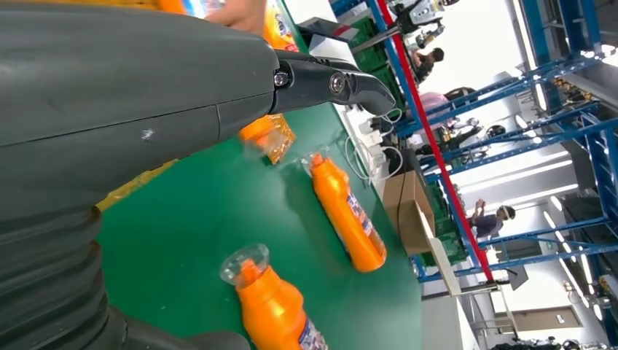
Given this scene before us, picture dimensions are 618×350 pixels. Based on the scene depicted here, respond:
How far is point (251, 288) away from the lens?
1.175ft

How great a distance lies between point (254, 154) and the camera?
0.509 metres
